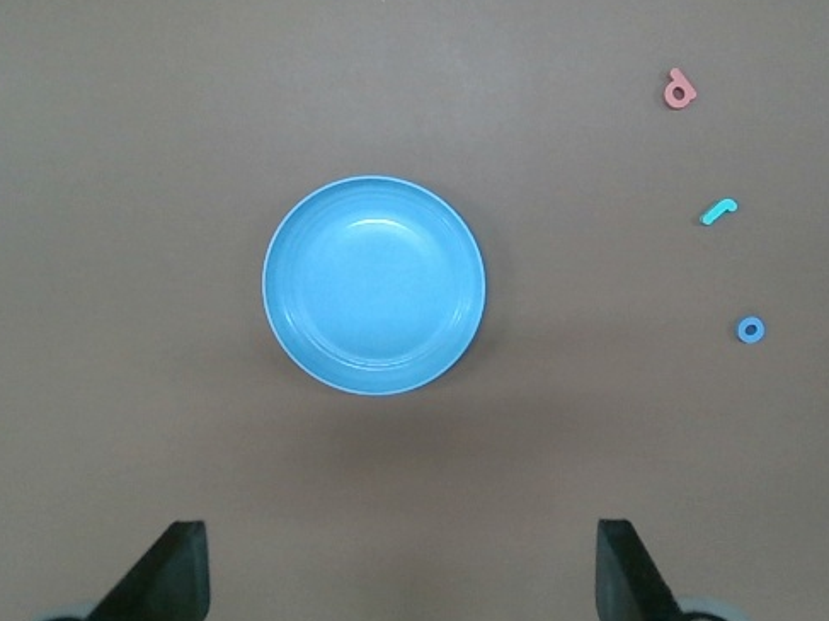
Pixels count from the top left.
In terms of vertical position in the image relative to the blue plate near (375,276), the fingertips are further down.
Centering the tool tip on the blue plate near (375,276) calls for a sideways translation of 5.5 centimeters to the left.
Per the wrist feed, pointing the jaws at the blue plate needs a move up.
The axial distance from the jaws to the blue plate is 44.5 centimeters.
